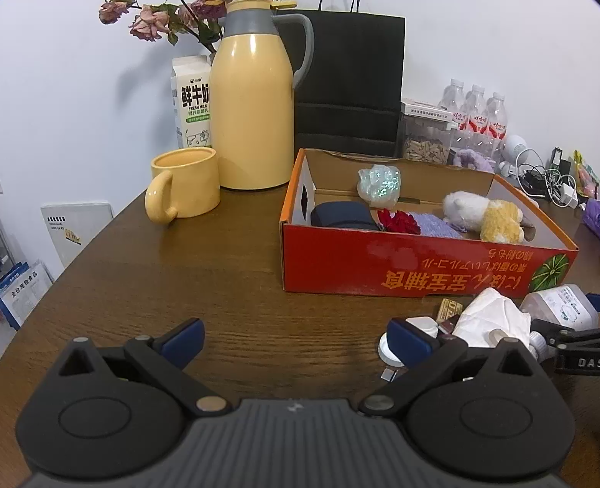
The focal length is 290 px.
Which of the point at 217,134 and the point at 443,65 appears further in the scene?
the point at 443,65

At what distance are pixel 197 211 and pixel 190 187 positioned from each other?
3.9 cm

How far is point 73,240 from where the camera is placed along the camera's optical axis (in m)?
0.877

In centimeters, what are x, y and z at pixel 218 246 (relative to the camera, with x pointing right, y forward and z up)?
(-9.5, 32.6, -0.2)

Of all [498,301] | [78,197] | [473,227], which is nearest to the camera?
[498,301]

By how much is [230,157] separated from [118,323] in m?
0.301

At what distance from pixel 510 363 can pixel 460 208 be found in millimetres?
322

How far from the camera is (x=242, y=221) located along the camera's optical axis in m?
0.374

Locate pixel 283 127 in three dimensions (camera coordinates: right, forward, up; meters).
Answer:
(-0.025, 0.430, 0.186)

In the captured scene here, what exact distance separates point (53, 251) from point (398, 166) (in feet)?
4.519

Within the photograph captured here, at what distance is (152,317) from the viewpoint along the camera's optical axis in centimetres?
22.9

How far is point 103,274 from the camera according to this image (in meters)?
0.273

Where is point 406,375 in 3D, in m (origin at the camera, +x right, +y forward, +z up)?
(0.031, 0.073, -0.038)

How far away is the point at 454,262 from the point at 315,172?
264 millimetres

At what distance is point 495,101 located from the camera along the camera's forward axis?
532 mm

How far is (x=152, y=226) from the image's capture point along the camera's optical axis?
36.4 centimetres

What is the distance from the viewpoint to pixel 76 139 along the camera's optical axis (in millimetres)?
670

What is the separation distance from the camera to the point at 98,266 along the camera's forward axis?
285 mm

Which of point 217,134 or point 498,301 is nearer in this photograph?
point 498,301

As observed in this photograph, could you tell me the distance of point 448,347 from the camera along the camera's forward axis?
0.287 feet

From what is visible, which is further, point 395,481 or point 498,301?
point 498,301

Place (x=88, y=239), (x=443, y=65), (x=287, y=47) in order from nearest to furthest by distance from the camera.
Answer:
(x=287, y=47) → (x=443, y=65) → (x=88, y=239)

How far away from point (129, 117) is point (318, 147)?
545 mm
